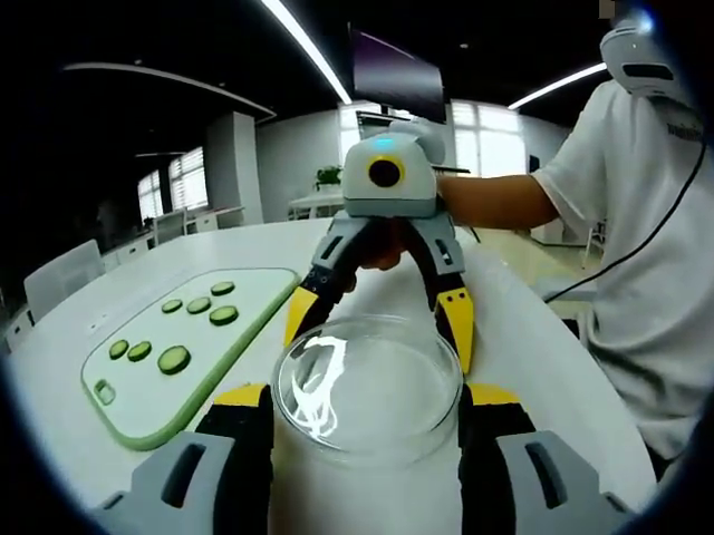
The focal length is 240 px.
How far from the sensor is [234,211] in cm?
336.0

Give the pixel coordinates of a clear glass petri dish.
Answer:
[368, 385]

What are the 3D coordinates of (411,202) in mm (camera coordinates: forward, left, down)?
(176, -37, -54)

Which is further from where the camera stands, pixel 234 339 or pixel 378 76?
pixel 378 76

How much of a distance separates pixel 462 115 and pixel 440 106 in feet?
13.428

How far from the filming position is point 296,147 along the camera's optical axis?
4.339 meters

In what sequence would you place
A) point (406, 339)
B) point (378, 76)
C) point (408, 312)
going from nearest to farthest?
point (406, 339)
point (408, 312)
point (378, 76)

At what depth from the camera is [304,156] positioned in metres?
4.385

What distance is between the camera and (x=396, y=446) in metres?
0.087

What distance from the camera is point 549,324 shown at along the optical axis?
0.506 ft

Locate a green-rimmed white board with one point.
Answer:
[145, 401]

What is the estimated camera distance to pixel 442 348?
0.131m

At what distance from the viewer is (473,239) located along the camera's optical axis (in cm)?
41.9

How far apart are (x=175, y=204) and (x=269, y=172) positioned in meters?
2.522

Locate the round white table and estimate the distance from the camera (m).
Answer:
(547,334), 0.144 m

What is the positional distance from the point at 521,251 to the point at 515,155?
274.3 centimetres

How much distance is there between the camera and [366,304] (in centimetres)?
22.2

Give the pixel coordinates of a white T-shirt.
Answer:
(647, 279)

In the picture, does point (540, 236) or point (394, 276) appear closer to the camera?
point (394, 276)

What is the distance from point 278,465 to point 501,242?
3644 mm

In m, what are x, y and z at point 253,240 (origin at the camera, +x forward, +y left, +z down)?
(0.563, 0.286, -0.082)
